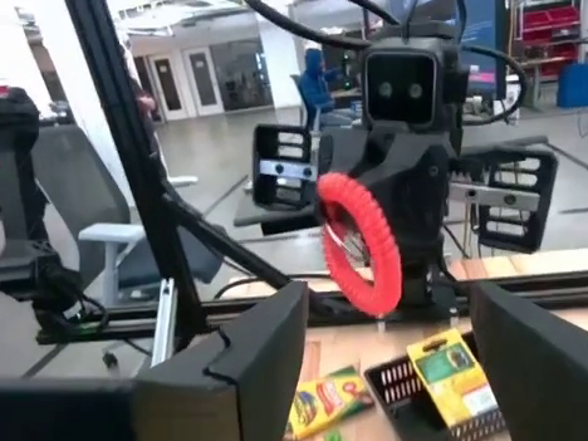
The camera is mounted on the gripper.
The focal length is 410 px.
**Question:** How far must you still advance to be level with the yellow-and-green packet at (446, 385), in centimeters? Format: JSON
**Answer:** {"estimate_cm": 26.5}

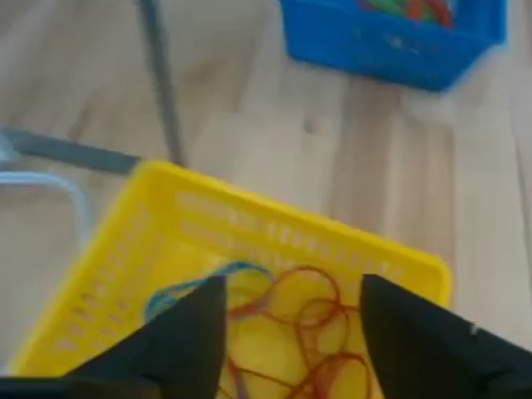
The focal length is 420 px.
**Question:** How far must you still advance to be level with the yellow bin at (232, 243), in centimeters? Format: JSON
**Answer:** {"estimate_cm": 11.1}

